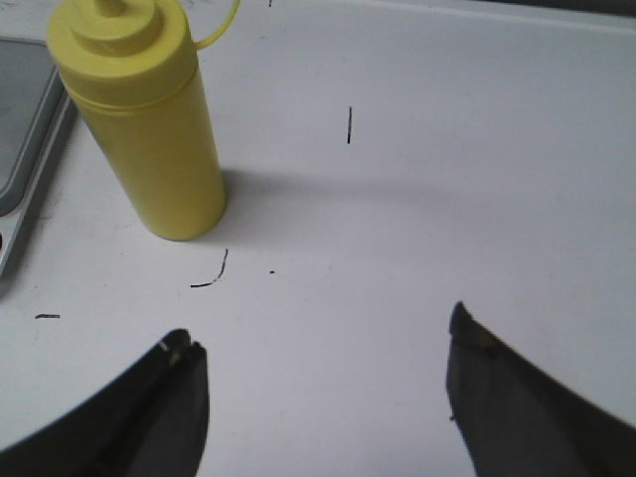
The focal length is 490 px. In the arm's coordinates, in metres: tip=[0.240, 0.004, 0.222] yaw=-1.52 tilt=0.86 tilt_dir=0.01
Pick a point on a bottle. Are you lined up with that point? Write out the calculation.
Bottle: at (124, 54)
Where the gripper would land if lowered vertically: (313, 445)
Gap right in the picture: about -0.082 m
Gap up in the picture: about 0.139 m
Picture right, in the arm's axes = (cos(yaw), sin(yaw)) = (cos(-1.52), sin(-1.52)) = (0.051, -0.999)
Picture up, in the arm's axes = (-sin(yaw), cos(yaw)) = (0.999, 0.051)
Move = gap right * picture right + gap up * picture up = -0.082 * (0.051, -0.999) + 0.139 * (0.999, 0.051) = (0.135, 0.089) m
New position = tip + move = (0.240, 0.004) + (0.135, 0.089) = (0.375, 0.093) m
Distance to move = sqrt(0.135^2 + 0.089^2) = 0.162 m
Lined up (within 0.02 m)? 0.162 >= 0.02, so no
